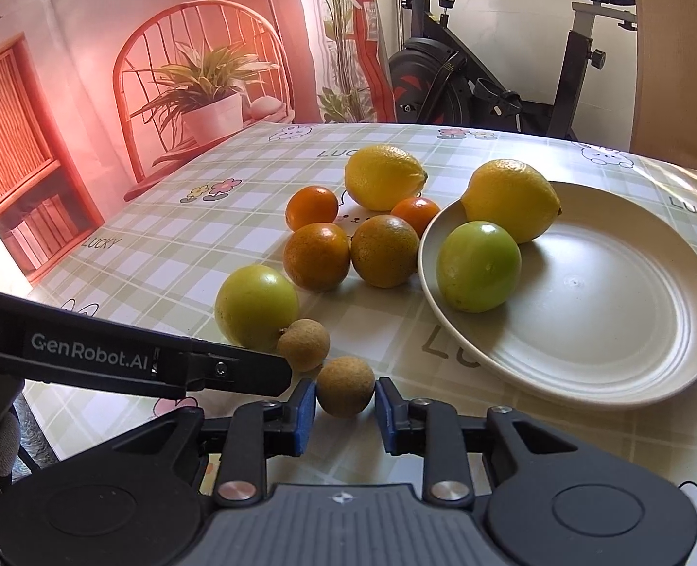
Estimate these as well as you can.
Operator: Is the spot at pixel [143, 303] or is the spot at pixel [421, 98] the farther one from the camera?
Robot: the spot at pixel [421, 98]
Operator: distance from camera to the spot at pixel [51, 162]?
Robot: 47.2cm
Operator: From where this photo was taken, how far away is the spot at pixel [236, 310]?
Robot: 17.8cm
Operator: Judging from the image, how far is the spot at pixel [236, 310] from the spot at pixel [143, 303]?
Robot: 13.7cm
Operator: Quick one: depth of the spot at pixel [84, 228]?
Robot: 56.7cm
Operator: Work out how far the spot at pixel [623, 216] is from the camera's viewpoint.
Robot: 20.4cm
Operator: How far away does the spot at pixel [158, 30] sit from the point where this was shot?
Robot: 51.5cm
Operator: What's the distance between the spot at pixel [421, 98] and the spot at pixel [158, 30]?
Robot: 91.6cm
